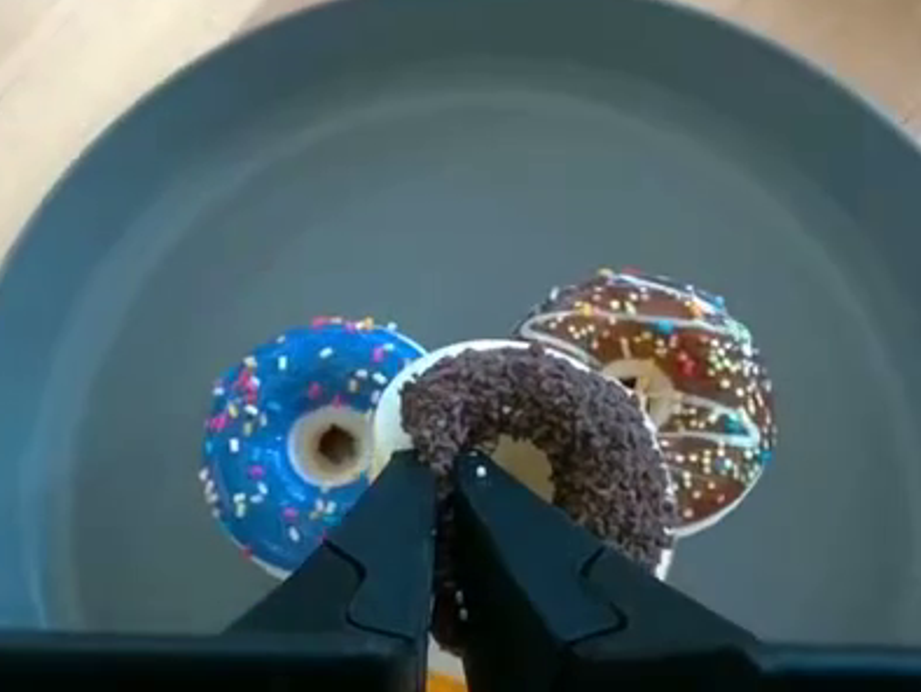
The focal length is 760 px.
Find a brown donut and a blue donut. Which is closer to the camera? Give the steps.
Brown donut: pixel (510, 393), depth ≈ 10.8 cm
Blue donut: pixel (298, 393), depth ≈ 13.3 cm
Comparison: 10.8 < 13.3
Closer: brown donut
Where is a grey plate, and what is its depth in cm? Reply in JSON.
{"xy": [464, 139], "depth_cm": 16.3}
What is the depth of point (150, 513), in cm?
14.7
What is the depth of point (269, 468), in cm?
13.0
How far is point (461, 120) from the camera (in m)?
0.164
